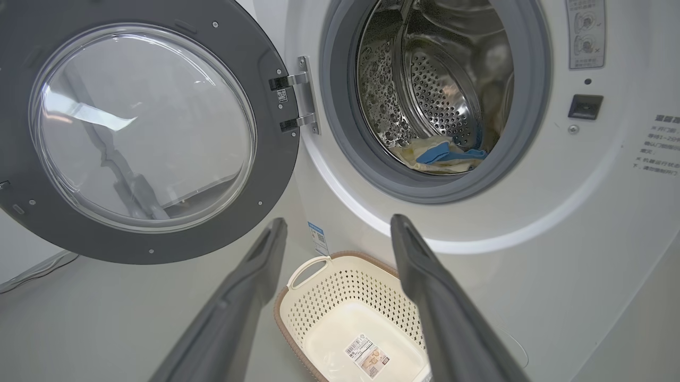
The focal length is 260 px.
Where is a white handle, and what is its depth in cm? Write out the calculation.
Position in the image: (320, 259)
Edges: (287, 285), (328, 256)
Size in the image = √((328 − 287)² + (285 − 256)²) = 50 px
True size ≈ 10.3 cm
Depth = focal length × true size ÷ size in the image = 260 × 10.3 ÷ 50 = 53.6 cm
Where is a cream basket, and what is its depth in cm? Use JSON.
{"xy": [346, 304], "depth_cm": 61.3}
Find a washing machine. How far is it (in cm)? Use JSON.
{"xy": [326, 92], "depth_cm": 45.0}
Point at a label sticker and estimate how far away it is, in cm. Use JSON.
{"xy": [367, 354], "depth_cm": 51.2}
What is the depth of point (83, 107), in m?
0.323
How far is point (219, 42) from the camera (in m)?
0.371
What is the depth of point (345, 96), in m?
0.472
